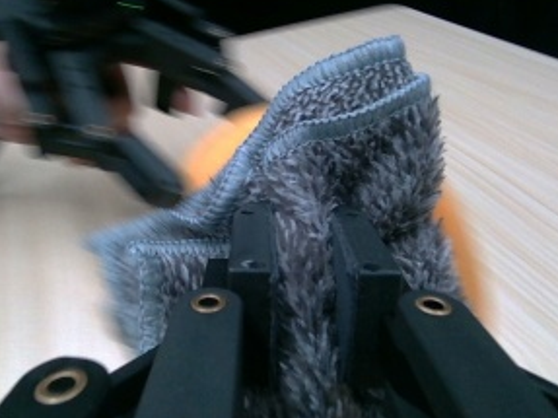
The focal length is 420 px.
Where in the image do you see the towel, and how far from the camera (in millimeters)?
[348,137], 94 millimeters

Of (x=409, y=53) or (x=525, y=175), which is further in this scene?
(x=409, y=53)

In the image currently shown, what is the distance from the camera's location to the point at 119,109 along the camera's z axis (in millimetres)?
233

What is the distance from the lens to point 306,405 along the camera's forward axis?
0.252ft

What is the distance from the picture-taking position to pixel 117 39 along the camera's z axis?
0.21 meters

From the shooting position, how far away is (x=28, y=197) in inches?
12.34

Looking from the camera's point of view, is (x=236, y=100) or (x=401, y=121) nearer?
(x=401, y=121)

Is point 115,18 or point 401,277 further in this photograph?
point 115,18

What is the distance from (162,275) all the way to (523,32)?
1651 millimetres

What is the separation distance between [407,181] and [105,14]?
0.18 meters

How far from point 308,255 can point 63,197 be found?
28.3 cm

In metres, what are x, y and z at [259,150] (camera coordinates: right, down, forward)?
(-0.005, -0.014, 0.100)

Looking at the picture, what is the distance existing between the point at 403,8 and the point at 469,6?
36.84 inches

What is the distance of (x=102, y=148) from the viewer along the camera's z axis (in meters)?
0.17

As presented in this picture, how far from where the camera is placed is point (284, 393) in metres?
0.08

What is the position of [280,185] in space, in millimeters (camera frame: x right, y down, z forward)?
(0, -5, 95)

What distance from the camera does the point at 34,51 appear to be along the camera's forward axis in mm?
186

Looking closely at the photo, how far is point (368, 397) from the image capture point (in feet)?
0.27
